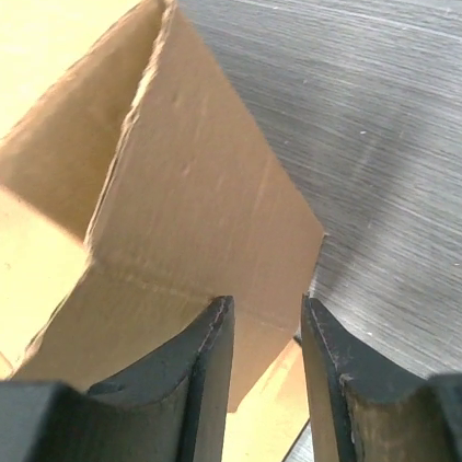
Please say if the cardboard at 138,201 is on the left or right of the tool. left
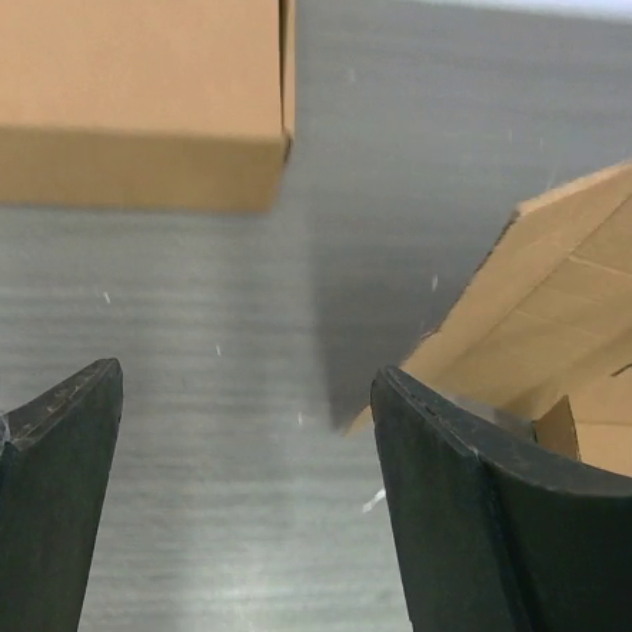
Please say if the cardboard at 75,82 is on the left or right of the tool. left
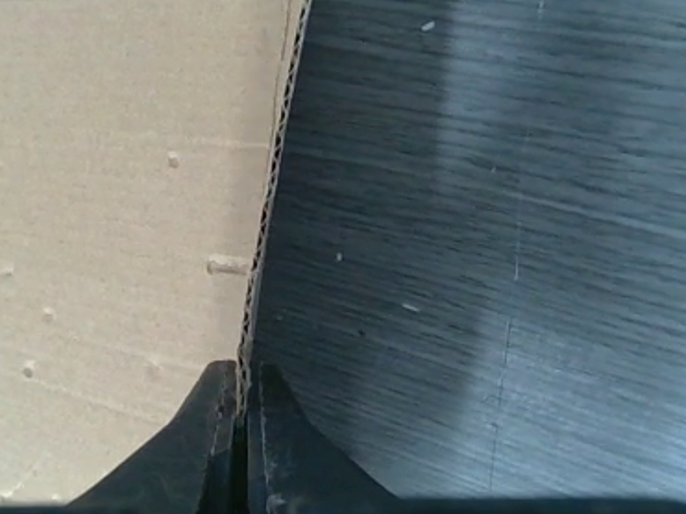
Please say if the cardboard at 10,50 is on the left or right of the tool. left
